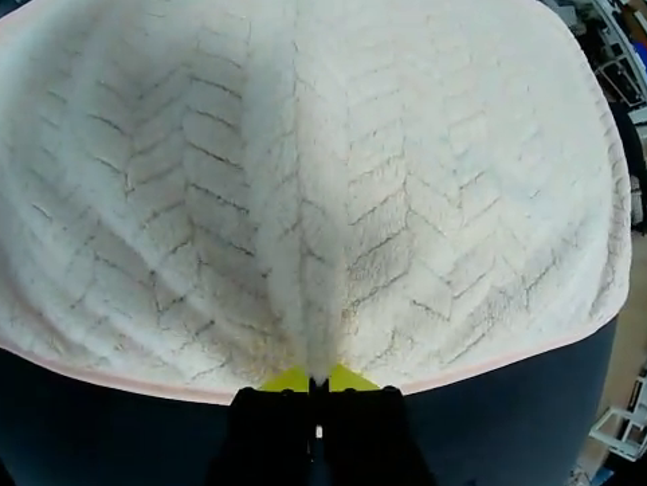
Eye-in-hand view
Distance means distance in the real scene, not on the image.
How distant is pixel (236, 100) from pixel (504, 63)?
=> 0.171 meters
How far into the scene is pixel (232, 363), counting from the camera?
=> 0.094 meters
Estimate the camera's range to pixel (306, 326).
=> 0.097 meters
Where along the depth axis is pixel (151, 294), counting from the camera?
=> 0.092 meters
